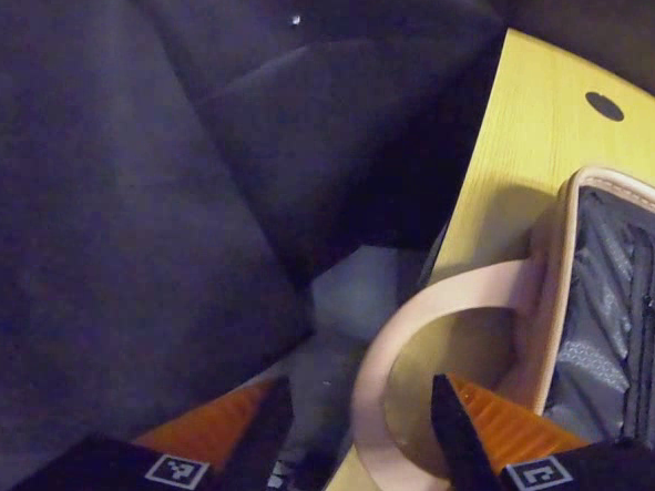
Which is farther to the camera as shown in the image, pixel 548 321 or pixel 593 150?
pixel 593 150

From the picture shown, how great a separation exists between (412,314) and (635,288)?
0.14m

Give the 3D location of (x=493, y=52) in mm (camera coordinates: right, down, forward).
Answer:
(250, -343, 440)

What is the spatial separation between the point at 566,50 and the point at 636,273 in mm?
440

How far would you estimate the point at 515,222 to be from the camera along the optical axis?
251 mm

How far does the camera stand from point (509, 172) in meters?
0.28

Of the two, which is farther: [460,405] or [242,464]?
[460,405]

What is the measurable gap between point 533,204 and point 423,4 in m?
0.32

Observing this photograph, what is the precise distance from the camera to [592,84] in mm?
340

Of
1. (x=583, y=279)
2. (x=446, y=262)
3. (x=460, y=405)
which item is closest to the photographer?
(x=460, y=405)

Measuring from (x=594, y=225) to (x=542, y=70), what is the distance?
1.076 feet

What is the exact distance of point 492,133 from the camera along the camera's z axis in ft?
0.99

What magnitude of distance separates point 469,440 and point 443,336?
4.67 inches

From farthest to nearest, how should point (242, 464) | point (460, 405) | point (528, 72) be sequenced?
point (528, 72)
point (460, 405)
point (242, 464)

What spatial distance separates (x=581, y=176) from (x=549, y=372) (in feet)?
0.42

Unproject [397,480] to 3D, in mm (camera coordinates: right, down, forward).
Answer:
(28, 127, 133)

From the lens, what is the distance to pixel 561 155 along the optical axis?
28.8 centimetres

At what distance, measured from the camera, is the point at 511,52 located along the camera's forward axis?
0.37 m

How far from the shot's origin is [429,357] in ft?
0.65

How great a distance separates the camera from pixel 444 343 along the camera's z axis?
201 millimetres

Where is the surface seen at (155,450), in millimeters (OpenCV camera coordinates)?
(-52, 67, 79)

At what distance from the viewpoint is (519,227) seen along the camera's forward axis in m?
0.25

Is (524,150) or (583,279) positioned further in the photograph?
(524,150)
